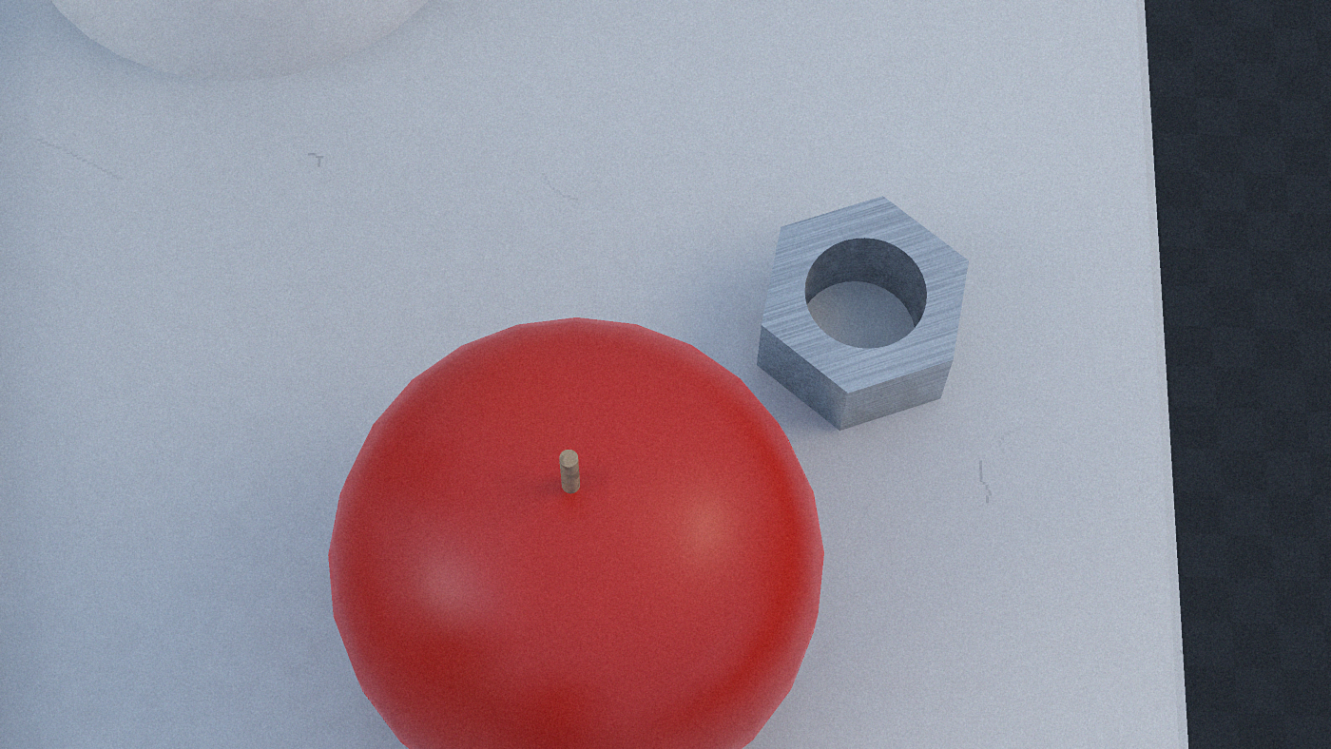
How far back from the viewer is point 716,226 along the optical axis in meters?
0.40

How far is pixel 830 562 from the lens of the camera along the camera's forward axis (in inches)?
14.61

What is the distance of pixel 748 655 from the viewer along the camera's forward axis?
1.019 feet

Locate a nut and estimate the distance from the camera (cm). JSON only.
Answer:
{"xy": [880, 261], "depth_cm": 38.3}

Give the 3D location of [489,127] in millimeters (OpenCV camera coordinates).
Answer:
(-32, -45, 403)

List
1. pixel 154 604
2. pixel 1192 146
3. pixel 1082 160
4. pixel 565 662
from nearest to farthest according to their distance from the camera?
pixel 565 662
pixel 154 604
pixel 1082 160
pixel 1192 146

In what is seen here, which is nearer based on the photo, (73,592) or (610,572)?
(610,572)

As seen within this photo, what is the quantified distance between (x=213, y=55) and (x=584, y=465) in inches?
5.33

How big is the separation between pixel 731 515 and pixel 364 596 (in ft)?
0.17

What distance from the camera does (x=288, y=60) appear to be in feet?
1.32

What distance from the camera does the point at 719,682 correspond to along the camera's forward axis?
1.012 feet

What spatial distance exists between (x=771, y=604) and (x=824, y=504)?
65 millimetres

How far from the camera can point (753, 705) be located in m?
0.32

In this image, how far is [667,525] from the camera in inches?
11.95

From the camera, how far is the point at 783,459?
32.2 cm

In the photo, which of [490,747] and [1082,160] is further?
[1082,160]

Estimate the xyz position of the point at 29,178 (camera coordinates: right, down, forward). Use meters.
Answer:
(-0.113, -0.035, 0.398)

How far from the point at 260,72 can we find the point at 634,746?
159 mm
